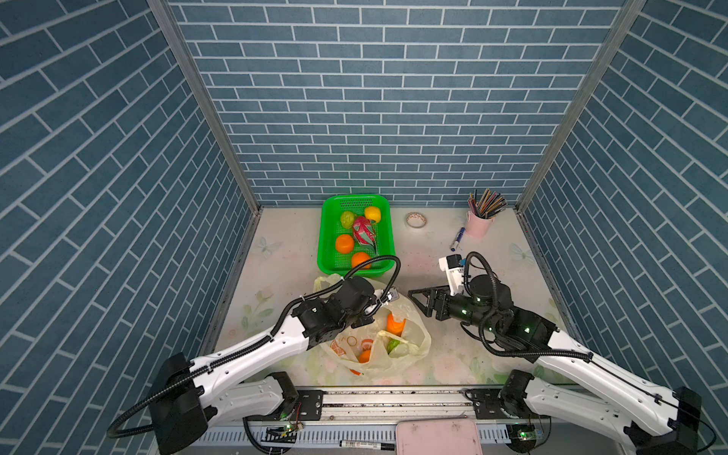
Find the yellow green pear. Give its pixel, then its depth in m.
(347, 218), 1.109 m
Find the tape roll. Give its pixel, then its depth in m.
(415, 220), 1.188 m
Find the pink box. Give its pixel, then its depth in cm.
(438, 436), 68.8 cm
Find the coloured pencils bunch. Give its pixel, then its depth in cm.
(487, 206), 107.6 cm
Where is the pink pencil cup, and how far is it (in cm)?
(476, 227), 110.6 cm
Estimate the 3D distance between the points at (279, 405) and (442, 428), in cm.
40.0
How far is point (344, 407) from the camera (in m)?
0.76
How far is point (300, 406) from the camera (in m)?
0.74
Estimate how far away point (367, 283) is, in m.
0.62
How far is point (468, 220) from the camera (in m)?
1.09
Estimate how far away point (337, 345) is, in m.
0.76
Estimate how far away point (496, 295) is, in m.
0.49
